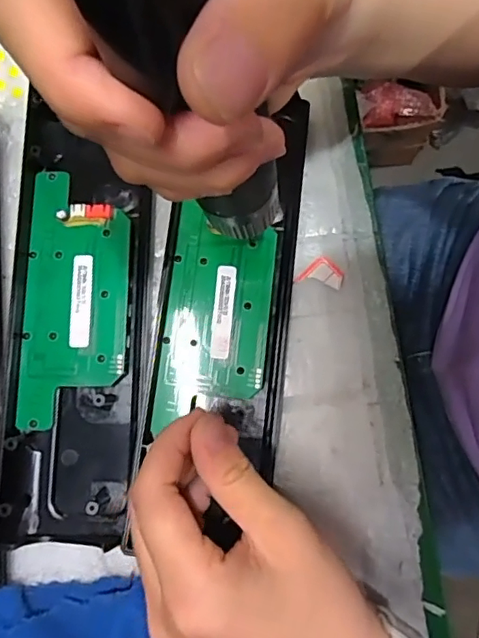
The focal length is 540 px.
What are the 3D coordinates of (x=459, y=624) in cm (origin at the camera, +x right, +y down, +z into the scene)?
(40.4, 54.7, 100.8)

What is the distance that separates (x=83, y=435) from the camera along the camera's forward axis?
29.3cm

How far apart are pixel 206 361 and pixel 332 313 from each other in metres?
0.074

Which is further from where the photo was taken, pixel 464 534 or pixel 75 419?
pixel 464 534

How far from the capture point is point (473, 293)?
417mm

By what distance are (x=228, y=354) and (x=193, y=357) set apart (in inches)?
0.73

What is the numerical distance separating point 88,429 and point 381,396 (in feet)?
0.515

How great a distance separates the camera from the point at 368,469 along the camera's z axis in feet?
0.940

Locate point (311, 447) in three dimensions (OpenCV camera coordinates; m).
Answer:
(0.039, 0.065, 0.286)

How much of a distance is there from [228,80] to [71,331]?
21.6cm

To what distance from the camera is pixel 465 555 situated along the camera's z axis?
1.540 feet

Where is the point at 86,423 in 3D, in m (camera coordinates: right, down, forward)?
(-0.080, 0.053, 0.294)

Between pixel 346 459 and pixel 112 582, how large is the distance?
5.19 inches

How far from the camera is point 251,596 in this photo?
0.197m

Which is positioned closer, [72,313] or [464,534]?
[72,313]

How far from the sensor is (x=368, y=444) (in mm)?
288

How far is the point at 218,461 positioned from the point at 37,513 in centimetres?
12.0

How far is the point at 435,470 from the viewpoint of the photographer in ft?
1.490

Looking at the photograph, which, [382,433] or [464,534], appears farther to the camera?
[464,534]

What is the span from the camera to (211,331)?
283mm

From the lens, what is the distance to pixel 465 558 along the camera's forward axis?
18.65 inches
